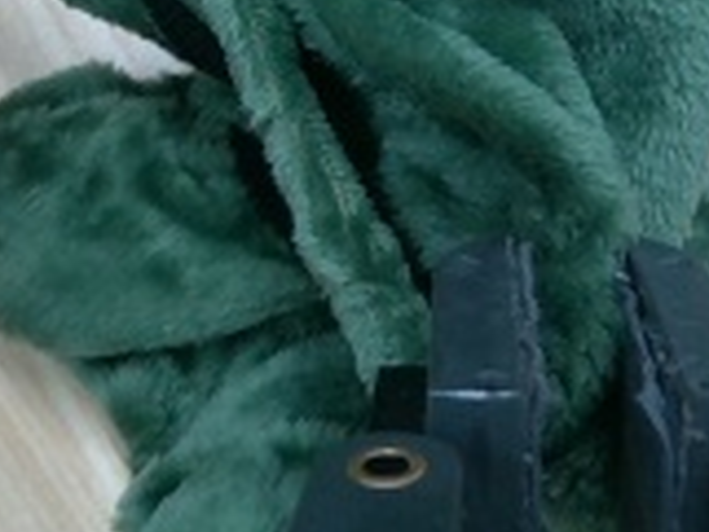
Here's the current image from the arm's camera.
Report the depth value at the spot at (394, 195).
104 millimeters.
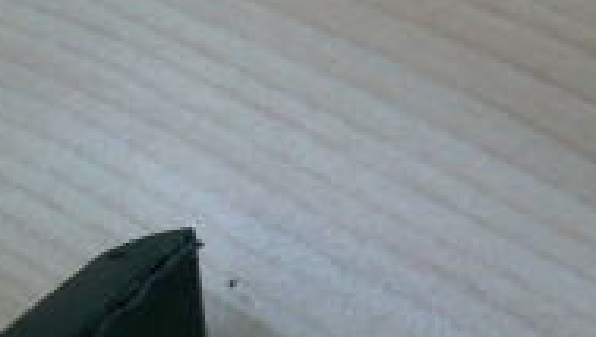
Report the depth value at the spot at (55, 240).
122 millimeters.
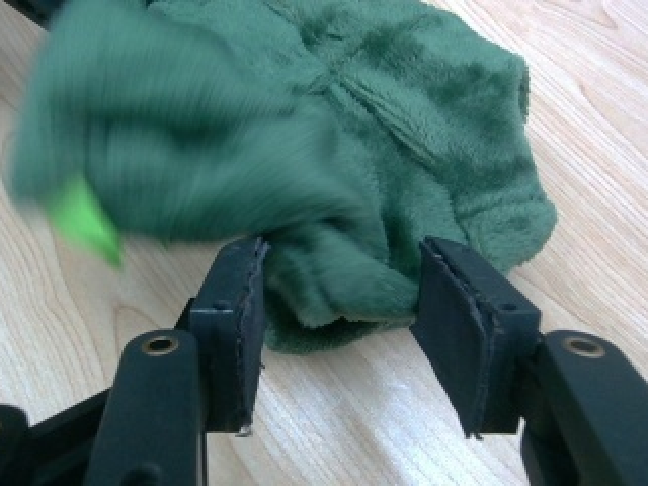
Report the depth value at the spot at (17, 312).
150 millimeters.
